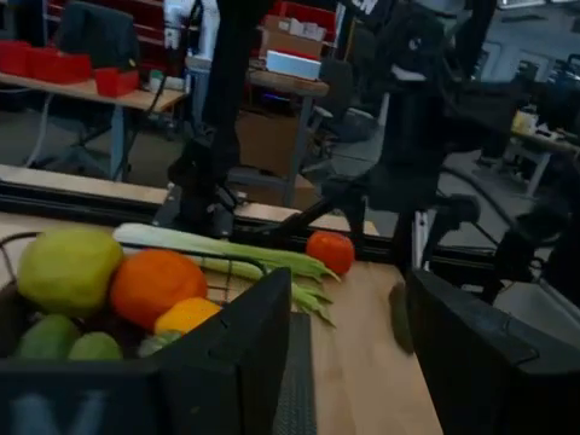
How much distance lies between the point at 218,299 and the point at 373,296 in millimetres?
234

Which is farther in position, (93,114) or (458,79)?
(93,114)

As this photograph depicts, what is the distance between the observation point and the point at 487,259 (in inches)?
29.18

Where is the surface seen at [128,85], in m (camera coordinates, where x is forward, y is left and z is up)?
(1.985, 0.790, 0.651)

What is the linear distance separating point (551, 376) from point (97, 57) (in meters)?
3.194

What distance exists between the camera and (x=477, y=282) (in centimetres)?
71.2

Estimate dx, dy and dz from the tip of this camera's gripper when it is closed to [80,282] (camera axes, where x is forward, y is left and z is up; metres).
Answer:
(0.189, 0.172, -0.027)

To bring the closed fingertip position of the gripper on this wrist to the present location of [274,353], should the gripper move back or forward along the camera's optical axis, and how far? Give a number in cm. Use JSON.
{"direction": "back", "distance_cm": 2.6}

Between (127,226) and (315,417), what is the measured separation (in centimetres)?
36.0

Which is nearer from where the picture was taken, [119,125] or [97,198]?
[97,198]

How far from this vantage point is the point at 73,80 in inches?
75.89

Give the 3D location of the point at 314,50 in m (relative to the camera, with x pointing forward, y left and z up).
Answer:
(2.757, -0.178, 1.179)

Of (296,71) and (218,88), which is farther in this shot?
(296,71)

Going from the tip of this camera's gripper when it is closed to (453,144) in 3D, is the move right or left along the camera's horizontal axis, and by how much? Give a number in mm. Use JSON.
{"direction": "right", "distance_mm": 151}

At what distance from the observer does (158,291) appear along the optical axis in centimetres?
30.9

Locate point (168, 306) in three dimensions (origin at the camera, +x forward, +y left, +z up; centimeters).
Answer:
(30.9, 9.3, -6.9)

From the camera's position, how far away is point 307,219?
0.657m

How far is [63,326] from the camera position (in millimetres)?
278

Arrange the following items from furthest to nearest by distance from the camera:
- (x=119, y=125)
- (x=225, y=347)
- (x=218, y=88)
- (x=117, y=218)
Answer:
(x=119, y=125)
(x=117, y=218)
(x=218, y=88)
(x=225, y=347)

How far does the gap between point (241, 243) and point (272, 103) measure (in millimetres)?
2010

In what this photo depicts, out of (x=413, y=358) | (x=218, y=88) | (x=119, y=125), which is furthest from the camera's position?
(x=119, y=125)

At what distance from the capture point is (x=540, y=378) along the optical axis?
51mm

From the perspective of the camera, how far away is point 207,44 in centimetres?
218.3

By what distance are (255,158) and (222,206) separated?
1.898 meters

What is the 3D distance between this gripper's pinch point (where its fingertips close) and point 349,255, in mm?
510

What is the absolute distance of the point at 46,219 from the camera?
0.624 m

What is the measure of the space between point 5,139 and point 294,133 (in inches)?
94.30
